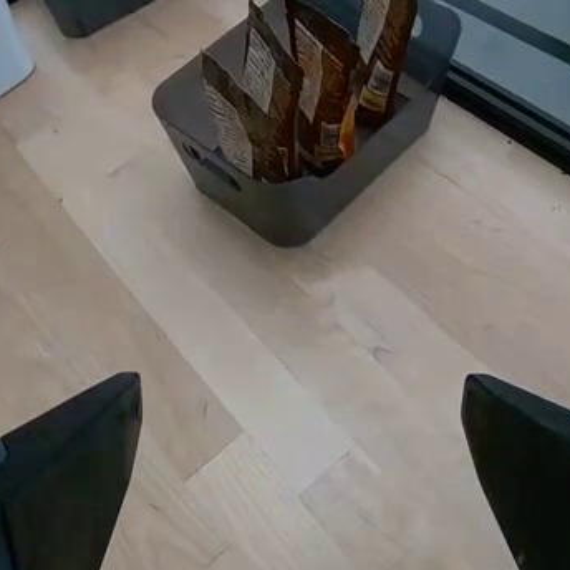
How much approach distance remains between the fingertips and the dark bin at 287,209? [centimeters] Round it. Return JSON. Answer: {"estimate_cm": 25}
